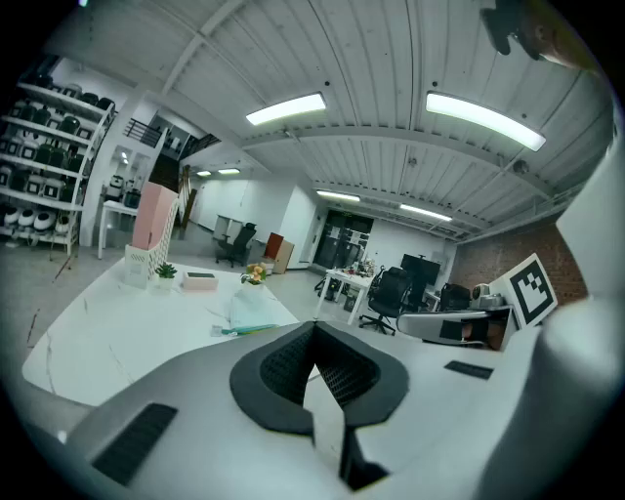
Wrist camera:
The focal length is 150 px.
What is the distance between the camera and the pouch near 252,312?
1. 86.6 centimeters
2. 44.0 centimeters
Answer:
2. 44.0 centimeters
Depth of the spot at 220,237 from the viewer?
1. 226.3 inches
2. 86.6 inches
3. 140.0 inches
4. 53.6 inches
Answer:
3. 140.0 inches
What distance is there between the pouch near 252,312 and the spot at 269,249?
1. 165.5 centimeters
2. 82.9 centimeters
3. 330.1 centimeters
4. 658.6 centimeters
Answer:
3. 330.1 centimeters
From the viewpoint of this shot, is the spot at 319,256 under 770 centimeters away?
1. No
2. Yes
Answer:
2. Yes
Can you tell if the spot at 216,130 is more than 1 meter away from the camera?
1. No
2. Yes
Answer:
2. Yes
